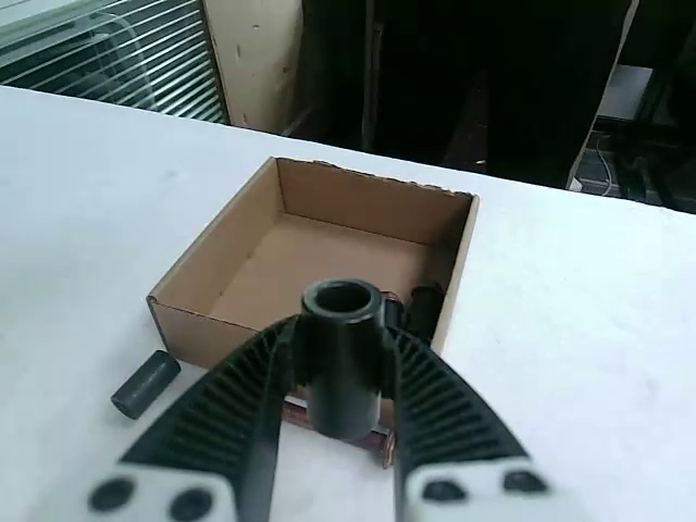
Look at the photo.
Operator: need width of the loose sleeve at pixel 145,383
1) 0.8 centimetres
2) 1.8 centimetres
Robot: 2
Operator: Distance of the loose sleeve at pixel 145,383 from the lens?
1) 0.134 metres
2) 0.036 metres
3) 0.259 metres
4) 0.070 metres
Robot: 3
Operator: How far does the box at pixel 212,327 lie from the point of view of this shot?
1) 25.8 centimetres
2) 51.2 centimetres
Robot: 1
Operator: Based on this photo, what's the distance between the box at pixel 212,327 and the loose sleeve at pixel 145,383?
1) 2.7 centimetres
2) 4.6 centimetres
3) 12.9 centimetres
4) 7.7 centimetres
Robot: 2
